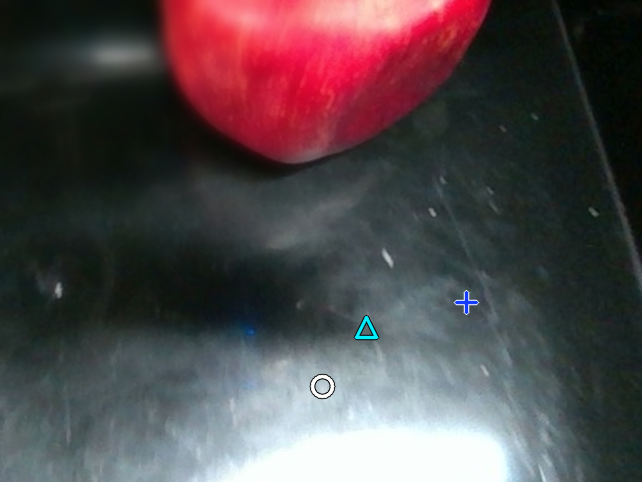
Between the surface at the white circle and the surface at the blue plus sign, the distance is 4.2 centimetres.
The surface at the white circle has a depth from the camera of 15.4 centimetres.
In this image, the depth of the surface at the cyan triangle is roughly 16.0 centimetres.
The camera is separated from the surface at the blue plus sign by 16.5 centimetres.
